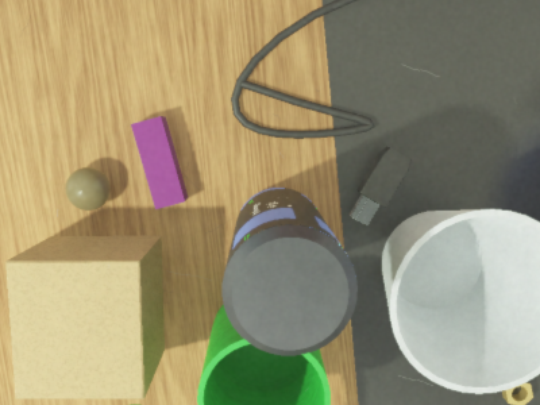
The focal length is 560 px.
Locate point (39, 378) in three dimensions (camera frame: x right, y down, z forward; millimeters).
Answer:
(-120, 92, 291)

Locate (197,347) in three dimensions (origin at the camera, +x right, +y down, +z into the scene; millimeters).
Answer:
(-46, 93, 358)

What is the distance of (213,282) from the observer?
0.35 m

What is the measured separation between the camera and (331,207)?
13.66 inches

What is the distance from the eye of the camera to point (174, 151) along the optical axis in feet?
1.11

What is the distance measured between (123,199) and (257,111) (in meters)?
0.10

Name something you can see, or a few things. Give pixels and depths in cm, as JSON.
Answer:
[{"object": "nut", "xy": [519, 397], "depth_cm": 36.3}, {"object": "ball", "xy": [88, 188], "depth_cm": 31.8}, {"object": "block", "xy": [159, 162], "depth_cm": 32.4}, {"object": "box", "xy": [87, 316], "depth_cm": 28.7}, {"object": "mug", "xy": [259, 390], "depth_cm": 34.6}, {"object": "cup", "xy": [479, 297], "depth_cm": 34.2}]

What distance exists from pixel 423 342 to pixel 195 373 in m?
0.15

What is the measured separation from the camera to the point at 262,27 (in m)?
0.33

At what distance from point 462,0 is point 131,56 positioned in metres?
0.20

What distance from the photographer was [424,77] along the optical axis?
1.108 feet

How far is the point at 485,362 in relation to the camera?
0.30m

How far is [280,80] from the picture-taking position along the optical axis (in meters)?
0.34

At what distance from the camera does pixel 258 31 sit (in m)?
0.33
